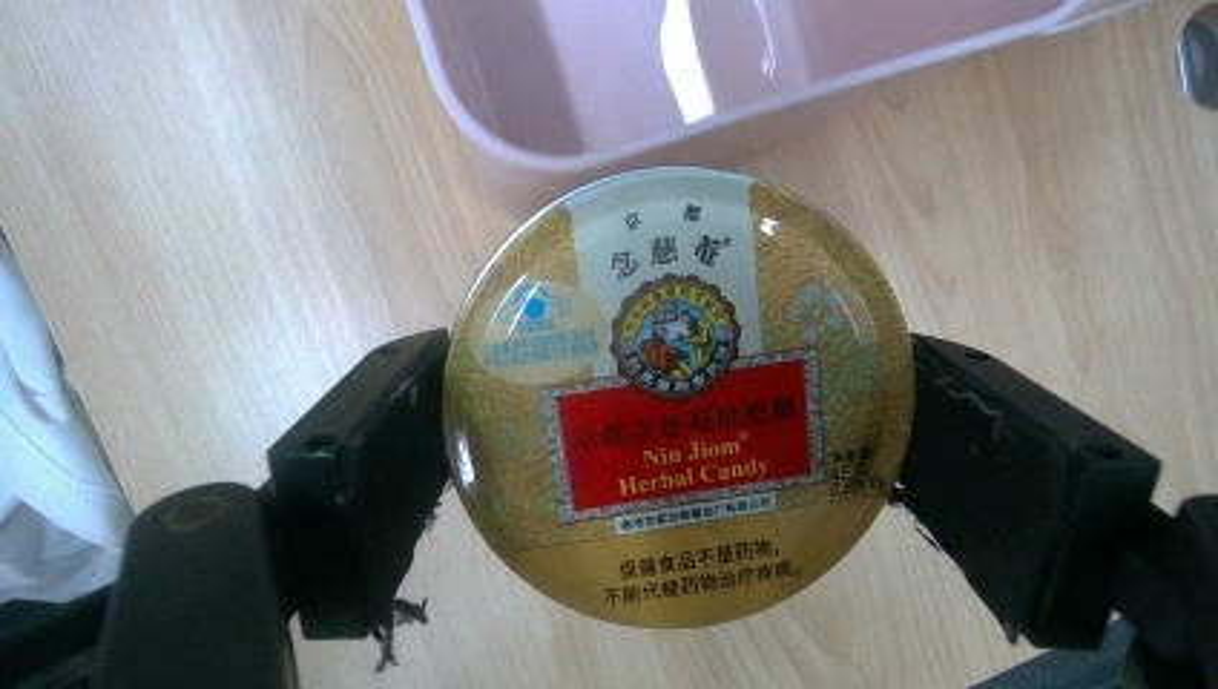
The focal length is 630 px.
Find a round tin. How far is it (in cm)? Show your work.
Pixel: (679, 377)
Endpoints: (446, 399), (912, 399)
Size in pixels = 912 − 446 = 466 px
Real size ≈ 6.3 cm
Depth = focal length × real size / size in pixels = 630 × 6.3 / 466 = 8.5 cm
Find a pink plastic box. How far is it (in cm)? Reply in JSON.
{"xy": [593, 87], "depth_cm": 24.9}
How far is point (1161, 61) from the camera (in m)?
0.292
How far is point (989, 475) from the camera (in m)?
0.075
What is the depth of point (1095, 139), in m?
0.291
